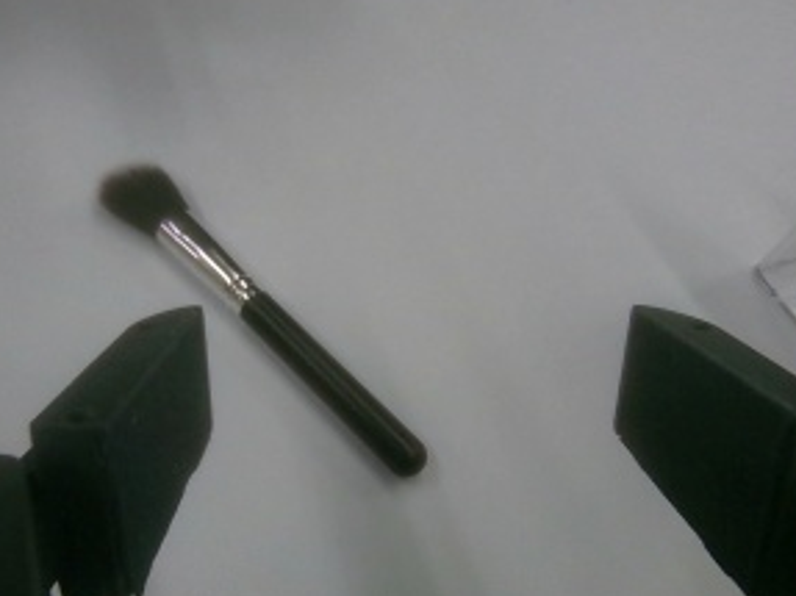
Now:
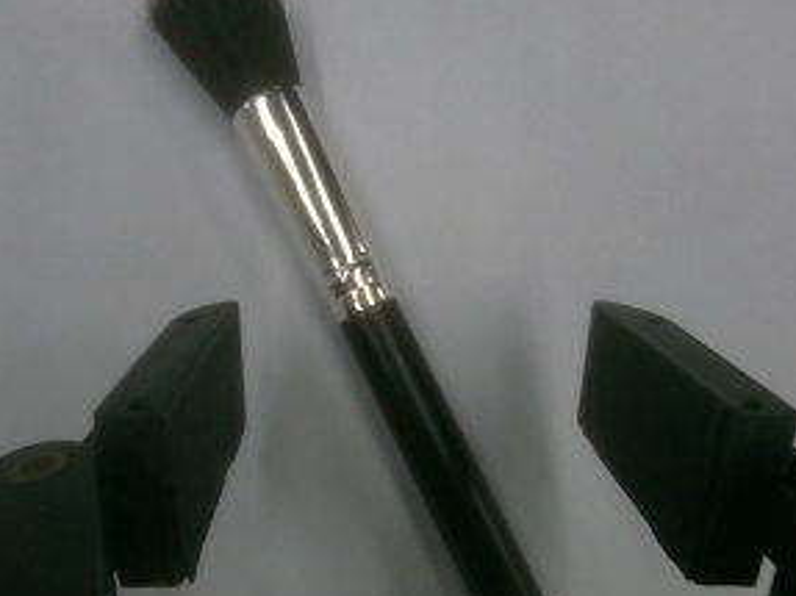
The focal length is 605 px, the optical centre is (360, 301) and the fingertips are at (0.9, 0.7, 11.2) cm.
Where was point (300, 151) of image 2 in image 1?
[194, 238]
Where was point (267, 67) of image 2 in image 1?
[167, 204]
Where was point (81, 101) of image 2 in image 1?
[64, 251]
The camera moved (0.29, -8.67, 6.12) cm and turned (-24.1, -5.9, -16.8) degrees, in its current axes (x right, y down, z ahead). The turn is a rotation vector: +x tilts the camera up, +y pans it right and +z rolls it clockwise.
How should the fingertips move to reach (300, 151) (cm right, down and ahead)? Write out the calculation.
Same point in image 1: (194, 238)
Lens distortion: small
With the camera's turn undone = (194, 238) rotated by (24.1, 5.9, 16.8) degrees = (308, -86)
Parallax in y = -86 - 151 = -237 px
Pixels from centre = -86 - 301 = -387 px
Depth = (focal length * move down - pixels from centre * move ahead) / parallax = (605 * (-8.67) - (-387) * 6.12) / (-237) = (-5245.35 - (-2368.44)) / (-237) = -2876.91 / (-237) = 12.1 cm
Right of the camera = (x - centre x) * depth / focal length = (300 - 360) * 12.1 / 605 = -1.2 cm
Down from the camera = (y - centre y) * depth / focal length = (151 - 301) * 12.1 / 605 = -3.0 cm
From the fingertips = (right, down, depth) - fingertips = (-1.2, -3.0, 12.1) - (0.9, 0.7, 11.2) = (-2.1, -3.7, 0.9) cm
Between the fingers? no
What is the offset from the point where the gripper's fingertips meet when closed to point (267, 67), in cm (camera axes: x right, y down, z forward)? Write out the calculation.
Same point in image 1: (167, 204)
Lens distortion: small
With the camera's turn undone = (167, 204) rotated by (24.1, 5.9, 16.8) degrees = (286, -140)
Parallax in y = -140 - 67 = -207 px
Pixels from centre = -140 - 301 = -441 px
Depth = (focal length * move down - pixels from centre * move ahead) / parallax = (605 * (-8.67) - (-441) * 6.12) / (-207) = (-5245.35 - (-2698.92)) / (-207) = -2546.43 / (-207) = 12.3 cm
Right of the camera = (x - centre x) * depth / focal length = (267 - 360) * 12.3 / 605 = -1.9 cm
Down from the camera = (y - centre y) * depth / focal length = (67 - 301) * 12.3 / 605 = -4.8 cm
From the fingertips = (right, down, depth) - fingertips = (-1.9, -4.8, 12.3) - (0.9, 0.7, 11.2) = (-2.8, -5.5, 1.1) cm
Between the fingers? no
